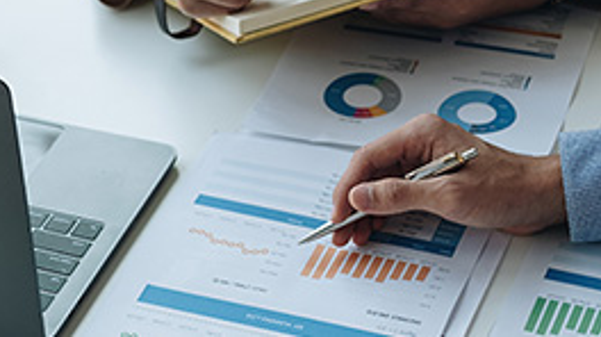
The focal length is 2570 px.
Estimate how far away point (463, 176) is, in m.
1.532
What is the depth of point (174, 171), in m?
1.602
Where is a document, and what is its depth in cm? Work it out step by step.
Position in the image: (429, 80)
Opposite edges: (256, 103), (579, 67)
Size in pixels = √((579 − 256)² + (103 − 67)²) = 325 px
True size ≈ 21.4 cm
Depth = focal length × true size ÷ size in pixels = 2570 × 21.4 ÷ 325 = 169.2 cm
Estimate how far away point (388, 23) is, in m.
1.755
